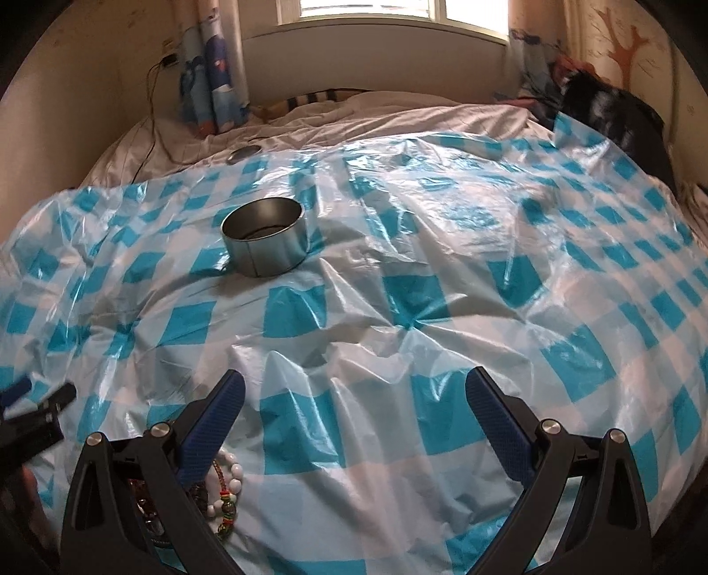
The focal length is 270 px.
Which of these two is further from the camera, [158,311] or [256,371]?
[158,311]

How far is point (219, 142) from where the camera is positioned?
0.679 metres

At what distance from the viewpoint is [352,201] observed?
1.160 ft

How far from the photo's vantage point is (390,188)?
1.185 ft

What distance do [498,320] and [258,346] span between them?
0.195 m

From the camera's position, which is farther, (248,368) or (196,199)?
(196,199)

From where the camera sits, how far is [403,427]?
14.6 cm

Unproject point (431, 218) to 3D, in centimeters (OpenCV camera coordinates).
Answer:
(8.7, -9.0, 29.8)

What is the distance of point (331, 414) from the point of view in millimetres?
157

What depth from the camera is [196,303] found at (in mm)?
243

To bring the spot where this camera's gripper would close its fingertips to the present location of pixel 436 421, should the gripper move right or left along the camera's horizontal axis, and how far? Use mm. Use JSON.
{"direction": "right", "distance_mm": 47}

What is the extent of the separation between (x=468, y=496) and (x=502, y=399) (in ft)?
0.277

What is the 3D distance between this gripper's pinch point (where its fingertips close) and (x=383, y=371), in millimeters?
58

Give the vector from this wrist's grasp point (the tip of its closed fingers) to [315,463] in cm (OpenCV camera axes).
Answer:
(-2.4, 5.7, 0.2)

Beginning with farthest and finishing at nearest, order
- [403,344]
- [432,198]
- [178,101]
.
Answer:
[178,101], [432,198], [403,344]

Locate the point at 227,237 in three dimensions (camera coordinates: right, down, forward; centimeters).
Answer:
(-13.4, -6.2, 25.7)

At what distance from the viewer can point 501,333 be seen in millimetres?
196

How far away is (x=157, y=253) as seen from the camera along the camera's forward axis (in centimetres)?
29.9

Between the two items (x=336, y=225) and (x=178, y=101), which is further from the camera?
(x=178, y=101)

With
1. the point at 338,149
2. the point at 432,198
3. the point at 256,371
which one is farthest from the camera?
the point at 338,149

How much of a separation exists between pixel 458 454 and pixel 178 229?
1.444 feet

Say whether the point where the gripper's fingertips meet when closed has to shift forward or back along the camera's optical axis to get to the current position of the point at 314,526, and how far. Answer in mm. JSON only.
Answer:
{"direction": "back", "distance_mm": 25}

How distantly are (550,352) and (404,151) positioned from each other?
18.00 inches

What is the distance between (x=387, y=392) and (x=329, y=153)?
0.533m

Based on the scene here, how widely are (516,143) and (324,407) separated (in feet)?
2.435

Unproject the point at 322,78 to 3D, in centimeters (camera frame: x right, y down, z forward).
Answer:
(-12.9, -84.6, 79.5)

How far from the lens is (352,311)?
0.221m
